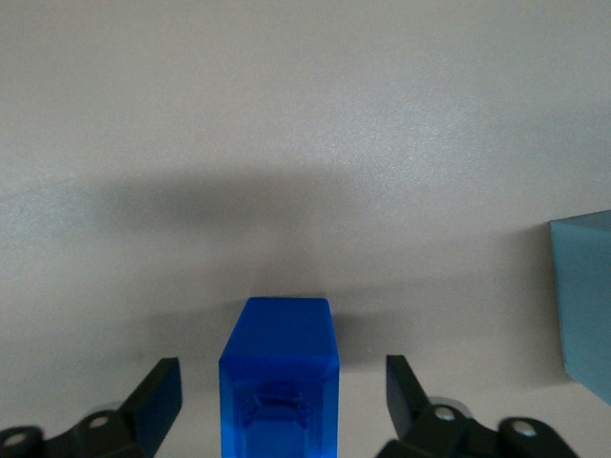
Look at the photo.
**Question:** By how much, and which way, is the small bright-blue plastic block at (279, 364) off to the side of the gripper, in cm? Answer in JSON. Use signs: + is right.
**Answer:** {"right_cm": -0.1}

